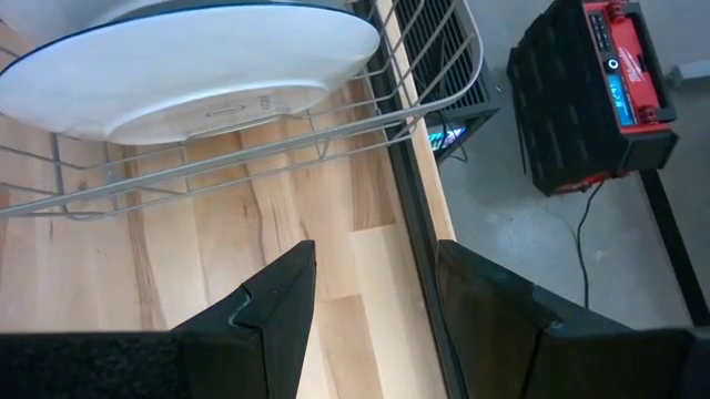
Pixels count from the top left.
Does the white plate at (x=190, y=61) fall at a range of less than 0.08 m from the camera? No
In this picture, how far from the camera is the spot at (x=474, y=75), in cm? Approximately 20.8 cm
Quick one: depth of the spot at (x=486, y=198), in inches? Approximately 47.0 in
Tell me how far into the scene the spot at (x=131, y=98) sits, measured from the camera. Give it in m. Approximately 0.166 m
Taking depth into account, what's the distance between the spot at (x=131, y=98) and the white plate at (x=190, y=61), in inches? Approximately 1.5 in
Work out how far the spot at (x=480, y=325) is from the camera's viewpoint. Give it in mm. Approximately 78 mm
